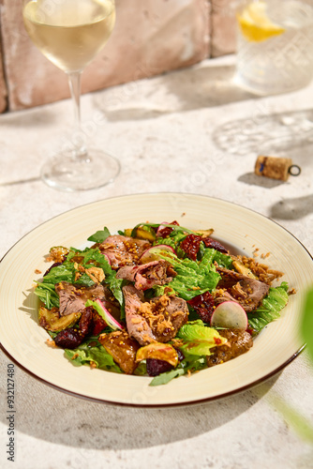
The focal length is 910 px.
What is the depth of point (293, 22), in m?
1.079
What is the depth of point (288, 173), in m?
0.951
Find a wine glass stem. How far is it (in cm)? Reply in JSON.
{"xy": [78, 132], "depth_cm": 97.6}
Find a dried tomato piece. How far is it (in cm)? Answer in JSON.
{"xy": [203, 306], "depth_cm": 69.7}
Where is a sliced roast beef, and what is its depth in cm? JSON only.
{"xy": [153, 316], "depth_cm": 68.1}
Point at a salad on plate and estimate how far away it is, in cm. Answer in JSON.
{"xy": [156, 300], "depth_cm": 70.3}
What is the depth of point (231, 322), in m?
0.682
